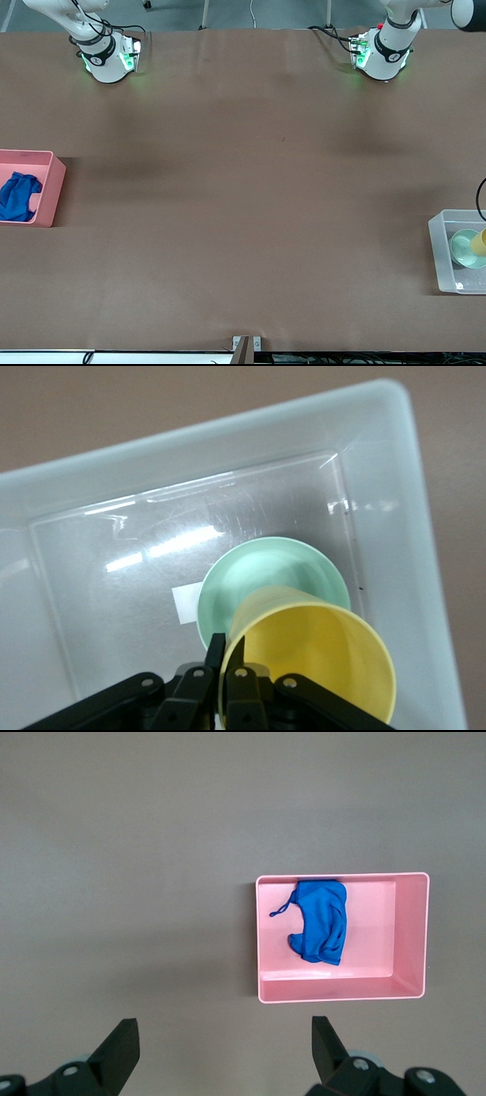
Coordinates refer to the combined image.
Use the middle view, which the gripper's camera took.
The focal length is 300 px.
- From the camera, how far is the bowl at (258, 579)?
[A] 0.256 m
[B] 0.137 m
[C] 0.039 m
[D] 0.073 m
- A
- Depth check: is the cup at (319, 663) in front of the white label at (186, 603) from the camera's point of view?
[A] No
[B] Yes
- B
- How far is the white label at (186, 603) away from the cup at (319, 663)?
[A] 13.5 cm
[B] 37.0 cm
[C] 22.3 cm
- A
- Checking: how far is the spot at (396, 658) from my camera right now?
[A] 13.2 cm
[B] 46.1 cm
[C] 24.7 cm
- C
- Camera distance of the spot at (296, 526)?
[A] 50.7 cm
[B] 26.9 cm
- B
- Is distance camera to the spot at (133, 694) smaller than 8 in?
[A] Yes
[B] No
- A
